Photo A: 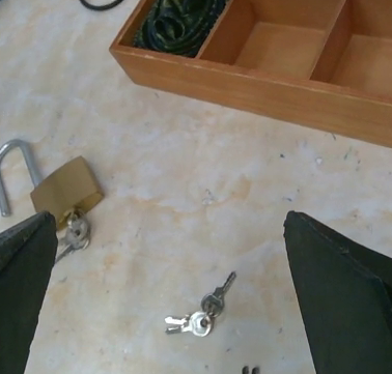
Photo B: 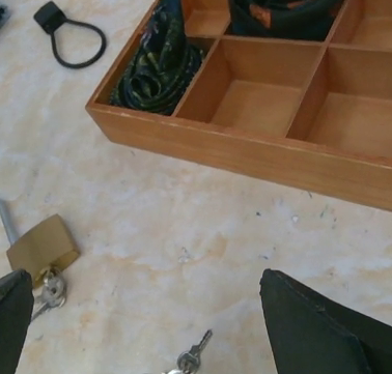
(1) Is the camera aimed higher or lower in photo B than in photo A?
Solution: higher
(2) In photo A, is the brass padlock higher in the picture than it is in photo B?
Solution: yes
